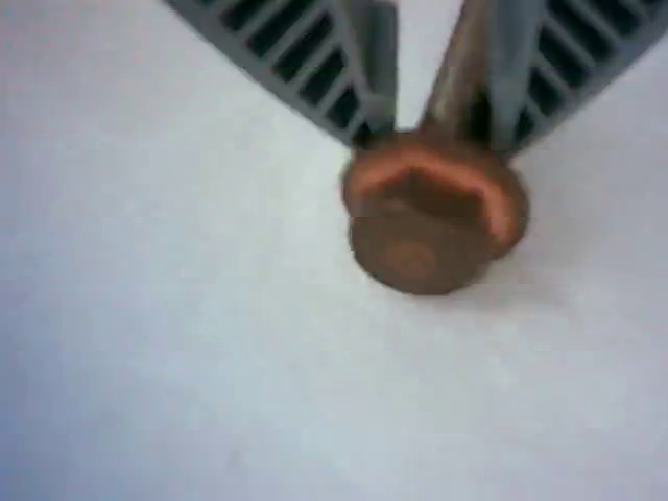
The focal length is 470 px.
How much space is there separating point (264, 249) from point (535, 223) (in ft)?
0.277

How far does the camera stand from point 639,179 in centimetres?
14.6

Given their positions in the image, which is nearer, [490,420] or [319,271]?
[319,271]

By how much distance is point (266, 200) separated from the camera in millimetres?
124

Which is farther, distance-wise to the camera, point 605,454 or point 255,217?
point 605,454

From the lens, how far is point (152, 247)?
125mm

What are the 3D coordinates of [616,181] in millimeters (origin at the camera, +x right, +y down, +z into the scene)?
(89, -19, 144)

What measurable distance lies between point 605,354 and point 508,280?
0.072m

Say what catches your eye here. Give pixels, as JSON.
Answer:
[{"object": "copper bolt", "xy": [434, 224]}]

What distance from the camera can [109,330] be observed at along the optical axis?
0.455 ft

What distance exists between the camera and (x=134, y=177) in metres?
0.113

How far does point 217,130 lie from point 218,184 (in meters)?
0.014

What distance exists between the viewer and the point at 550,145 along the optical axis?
0.433 feet

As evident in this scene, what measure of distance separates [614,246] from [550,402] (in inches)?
3.06

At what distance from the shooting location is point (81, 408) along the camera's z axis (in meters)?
0.156

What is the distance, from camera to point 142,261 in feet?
0.416

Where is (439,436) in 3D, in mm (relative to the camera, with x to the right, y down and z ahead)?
(52, 85, 210)

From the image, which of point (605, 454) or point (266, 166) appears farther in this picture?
point (605, 454)
